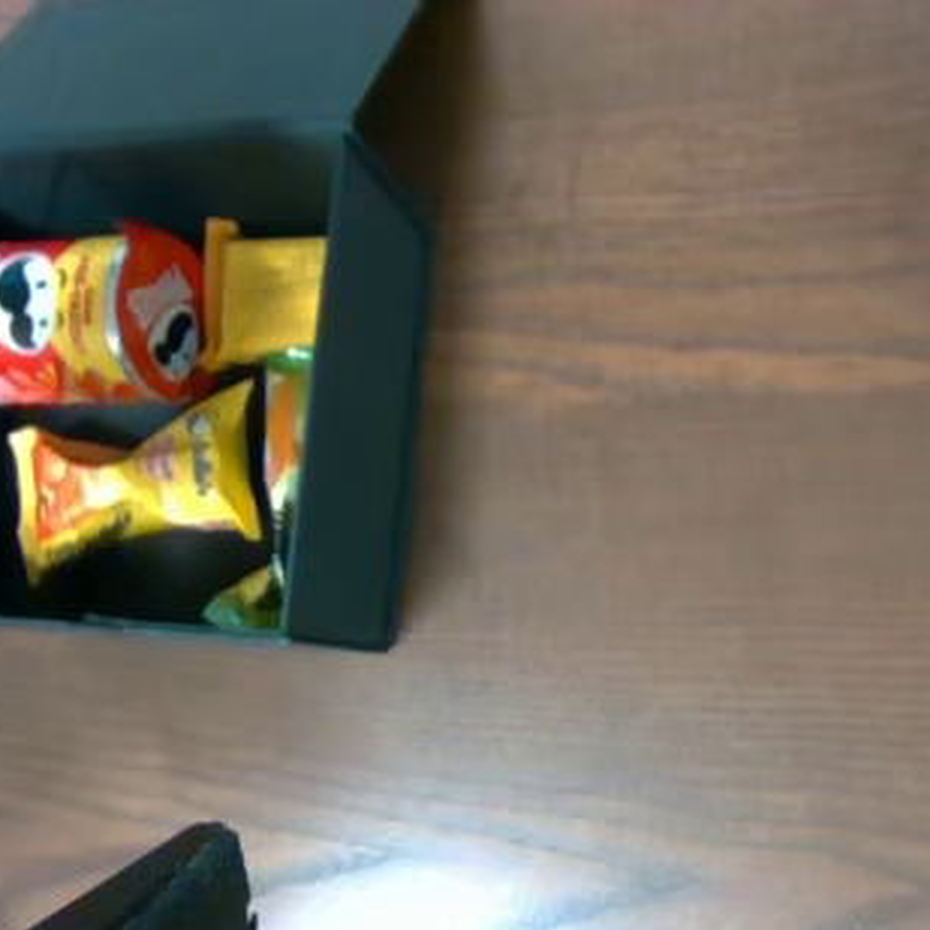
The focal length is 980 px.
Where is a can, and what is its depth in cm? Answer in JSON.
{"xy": [40, 320], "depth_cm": 36.6}
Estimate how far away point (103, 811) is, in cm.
40.3
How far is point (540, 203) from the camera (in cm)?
41.1
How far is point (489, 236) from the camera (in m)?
0.41
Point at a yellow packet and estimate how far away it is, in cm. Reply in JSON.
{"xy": [100, 495], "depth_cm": 38.1}
